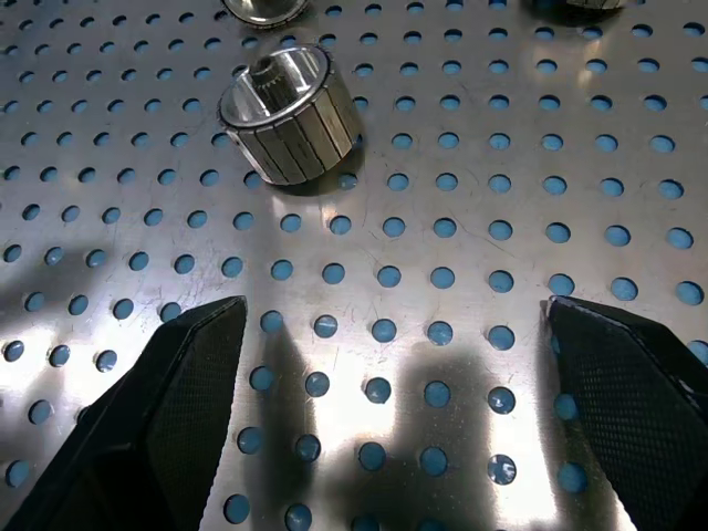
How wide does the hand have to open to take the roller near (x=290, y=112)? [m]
0.035 metres
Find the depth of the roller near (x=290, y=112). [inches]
4.5 inches
